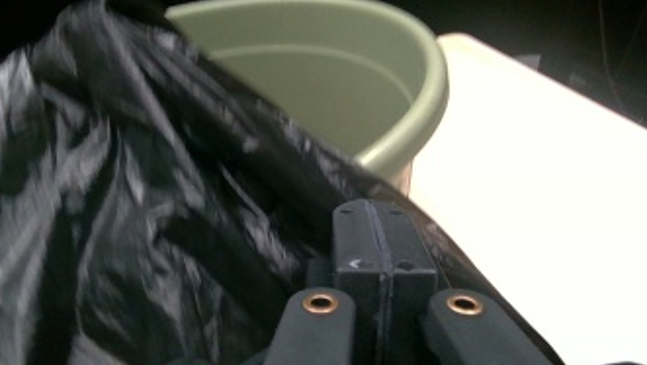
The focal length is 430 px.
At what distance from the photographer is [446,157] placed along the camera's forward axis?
44.0cm

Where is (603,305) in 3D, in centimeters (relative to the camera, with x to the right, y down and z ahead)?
(19.5, 8.6, 29.1)

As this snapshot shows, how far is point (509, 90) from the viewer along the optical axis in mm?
530

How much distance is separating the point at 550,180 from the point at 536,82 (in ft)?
0.65

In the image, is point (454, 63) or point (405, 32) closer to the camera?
point (405, 32)

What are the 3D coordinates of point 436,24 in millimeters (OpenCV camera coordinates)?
(355, -495, 1351)

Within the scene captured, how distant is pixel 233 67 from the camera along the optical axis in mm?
286

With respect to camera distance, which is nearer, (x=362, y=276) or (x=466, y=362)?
(x=466, y=362)

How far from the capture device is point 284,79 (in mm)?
288

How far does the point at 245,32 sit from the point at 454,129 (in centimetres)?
28.5

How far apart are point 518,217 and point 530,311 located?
0.10 meters

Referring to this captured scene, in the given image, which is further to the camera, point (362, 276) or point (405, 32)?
point (405, 32)

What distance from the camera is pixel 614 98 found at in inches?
58.70

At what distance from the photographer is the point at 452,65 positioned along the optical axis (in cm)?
60.2

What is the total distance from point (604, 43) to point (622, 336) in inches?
58.78

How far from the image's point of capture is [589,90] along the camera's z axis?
153.8 cm

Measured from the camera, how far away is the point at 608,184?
15.08 inches
